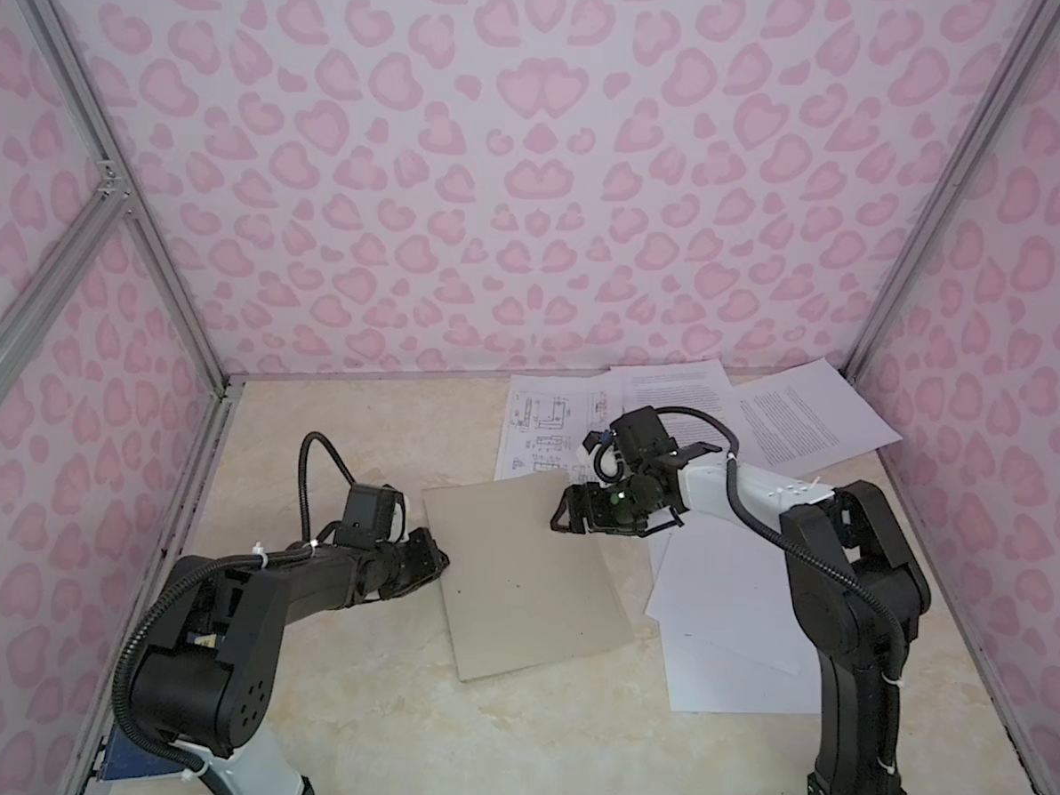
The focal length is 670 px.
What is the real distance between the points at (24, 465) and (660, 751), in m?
0.845
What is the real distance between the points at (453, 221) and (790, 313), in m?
0.608
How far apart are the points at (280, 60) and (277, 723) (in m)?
0.850
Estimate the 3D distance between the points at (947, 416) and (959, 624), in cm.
31.0
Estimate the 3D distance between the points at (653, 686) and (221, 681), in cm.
58.3
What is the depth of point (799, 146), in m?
0.947
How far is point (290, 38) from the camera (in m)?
0.843
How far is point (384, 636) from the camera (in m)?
0.922
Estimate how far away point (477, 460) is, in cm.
111.3
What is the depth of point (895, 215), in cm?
102.5
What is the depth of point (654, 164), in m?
0.971
